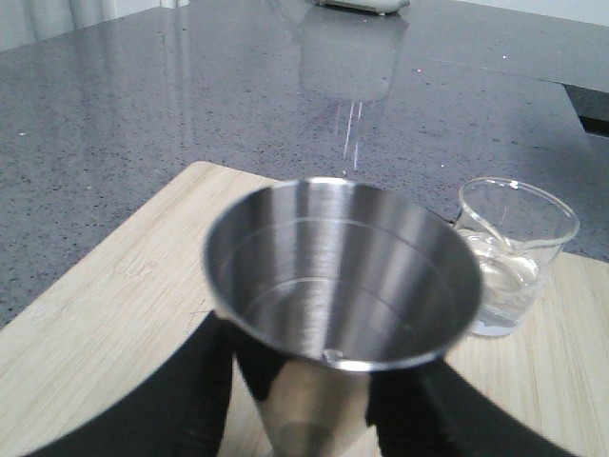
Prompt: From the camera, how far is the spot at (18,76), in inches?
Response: roughly 18.3 inches

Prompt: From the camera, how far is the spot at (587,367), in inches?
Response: roughly 8.5 inches

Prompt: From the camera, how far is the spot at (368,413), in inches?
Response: roughly 3.5 inches

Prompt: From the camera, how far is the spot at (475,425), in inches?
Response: roughly 2.8 inches

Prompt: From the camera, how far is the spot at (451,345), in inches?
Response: roughly 3.0 inches

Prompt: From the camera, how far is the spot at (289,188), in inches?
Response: roughly 3.7 inches

